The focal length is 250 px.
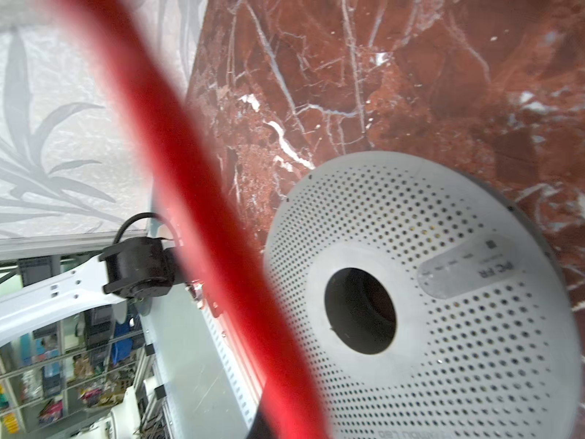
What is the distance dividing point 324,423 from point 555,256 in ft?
0.617

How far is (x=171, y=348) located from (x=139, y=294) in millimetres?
339

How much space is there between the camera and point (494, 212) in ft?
0.383

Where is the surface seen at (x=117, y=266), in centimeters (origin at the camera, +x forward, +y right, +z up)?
(35.2, -25.7, -6.4)

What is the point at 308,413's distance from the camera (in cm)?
6.4

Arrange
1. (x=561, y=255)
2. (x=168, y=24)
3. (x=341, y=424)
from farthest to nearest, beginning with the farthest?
1. (x=168, y=24)
2. (x=341, y=424)
3. (x=561, y=255)

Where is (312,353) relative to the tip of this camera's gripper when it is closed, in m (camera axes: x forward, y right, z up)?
(0.105, 0.020, -0.050)

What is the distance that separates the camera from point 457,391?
0.131 meters

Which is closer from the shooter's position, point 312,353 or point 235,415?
point 312,353

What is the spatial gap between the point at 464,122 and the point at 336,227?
0.114 meters

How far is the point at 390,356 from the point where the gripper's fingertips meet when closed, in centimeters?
9.4

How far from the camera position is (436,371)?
139 millimetres

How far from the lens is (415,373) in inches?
5.71

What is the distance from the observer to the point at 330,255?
0.183 m

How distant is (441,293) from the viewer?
0.134m

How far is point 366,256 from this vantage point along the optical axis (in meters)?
0.163

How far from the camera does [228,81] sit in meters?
0.389

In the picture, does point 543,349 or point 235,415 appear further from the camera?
point 235,415

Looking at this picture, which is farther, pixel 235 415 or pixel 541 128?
pixel 235 415

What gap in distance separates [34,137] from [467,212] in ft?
2.286

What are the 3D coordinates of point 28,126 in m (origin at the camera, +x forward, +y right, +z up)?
(0.448, -0.500, 0.165)

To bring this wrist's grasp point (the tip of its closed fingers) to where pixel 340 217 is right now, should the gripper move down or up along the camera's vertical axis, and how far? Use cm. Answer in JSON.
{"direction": "up", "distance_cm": 5.3}

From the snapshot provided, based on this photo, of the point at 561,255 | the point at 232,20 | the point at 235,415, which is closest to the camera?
the point at 561,255

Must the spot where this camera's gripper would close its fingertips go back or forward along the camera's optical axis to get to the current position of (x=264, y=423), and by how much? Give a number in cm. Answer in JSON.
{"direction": "back", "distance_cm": 3.3}

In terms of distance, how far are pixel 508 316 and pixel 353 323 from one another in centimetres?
10.3

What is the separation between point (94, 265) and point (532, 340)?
458mm

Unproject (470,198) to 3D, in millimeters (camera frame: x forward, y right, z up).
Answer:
(123, 85, 10)
